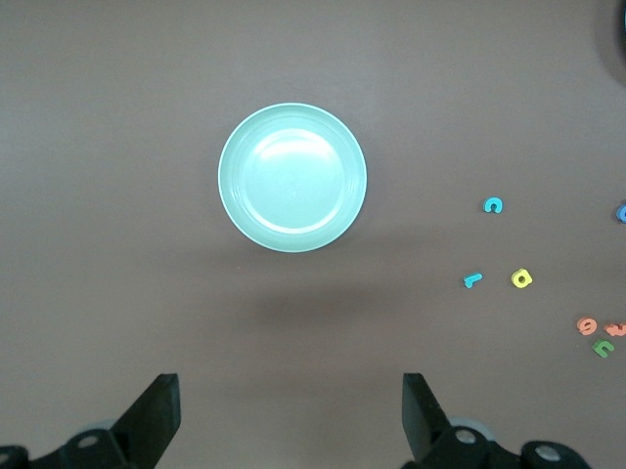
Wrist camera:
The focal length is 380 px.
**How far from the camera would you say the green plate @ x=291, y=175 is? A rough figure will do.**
21 inches

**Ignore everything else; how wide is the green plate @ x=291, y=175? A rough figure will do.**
8 inches

